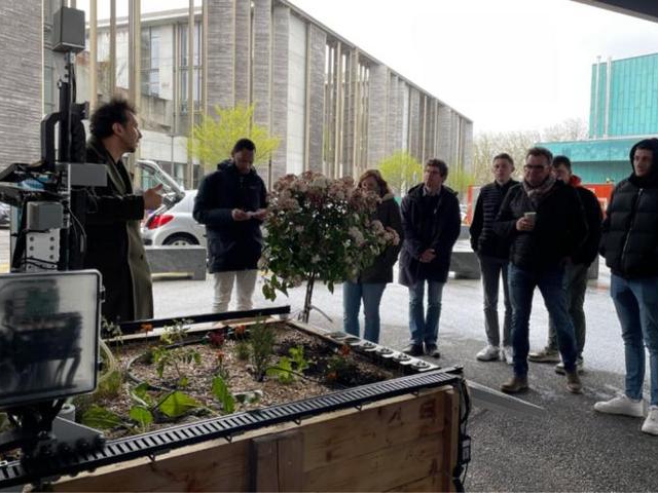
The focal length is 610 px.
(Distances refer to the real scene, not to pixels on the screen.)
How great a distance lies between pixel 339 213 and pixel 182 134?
2927 centimetres

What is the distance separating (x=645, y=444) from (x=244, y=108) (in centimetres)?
2643

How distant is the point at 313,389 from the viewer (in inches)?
83.7

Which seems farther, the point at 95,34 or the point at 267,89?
the point at 267,89

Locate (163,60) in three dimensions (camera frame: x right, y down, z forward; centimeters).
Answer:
(-887, -1003, 3257)

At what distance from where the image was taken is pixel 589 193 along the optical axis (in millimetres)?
4952

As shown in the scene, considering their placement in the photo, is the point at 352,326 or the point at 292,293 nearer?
the point at 352,326

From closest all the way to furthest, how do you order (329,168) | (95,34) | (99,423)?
(99,423)
(95,34)
(329,168)

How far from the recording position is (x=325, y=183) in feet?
9.03

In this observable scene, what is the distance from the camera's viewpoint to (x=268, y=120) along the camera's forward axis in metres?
31.8

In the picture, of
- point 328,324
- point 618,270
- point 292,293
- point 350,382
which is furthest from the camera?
point 292,293

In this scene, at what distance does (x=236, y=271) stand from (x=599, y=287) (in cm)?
758

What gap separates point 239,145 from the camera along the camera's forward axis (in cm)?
441

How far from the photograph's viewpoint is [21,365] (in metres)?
1.07

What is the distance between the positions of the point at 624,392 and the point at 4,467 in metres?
3.93

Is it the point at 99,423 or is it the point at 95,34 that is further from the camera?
the point at 95,34

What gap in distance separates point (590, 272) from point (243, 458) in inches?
414

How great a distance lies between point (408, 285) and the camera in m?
5.32

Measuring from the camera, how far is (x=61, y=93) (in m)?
1.37

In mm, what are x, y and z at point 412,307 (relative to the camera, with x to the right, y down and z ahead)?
(727, 531, 5310)

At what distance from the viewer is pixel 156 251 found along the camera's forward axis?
369 inches

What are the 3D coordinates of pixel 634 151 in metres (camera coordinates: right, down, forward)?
(1.91, -0.59, 3.84)

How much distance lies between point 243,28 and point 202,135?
22.0 ft
